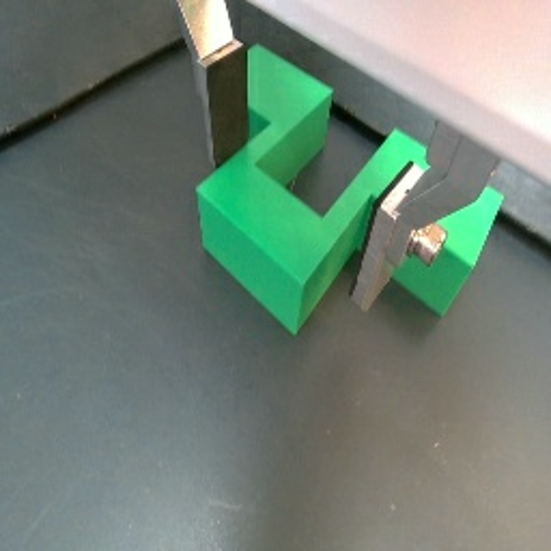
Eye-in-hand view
For the spot at pixel (216, 233) versus the spot at pixel (54, 108), closer to the camera is the spot at pixel (216, 233).
The range from the camera to the spot at pixel (207, 433) is 13.4 cm.
The depth of the spot at pixel (171, 530) is 11.8 cm.
Depth comparison of the spot at pixel (401, 338) and the spot at pixel (526, 526): the farther is the spot at pixel (401, 338).
The distance between the camera and the spot at pixel (143, 416) comes out to 13.5 cm.
The spot at pixel (401, 338) and the spot at pixel (207, 433) sit about 9.4 cm from each other.
The distance separating the spot at pixel (526, 526) and the spot at pixel (216, 233) is roughly 15.2 cm.
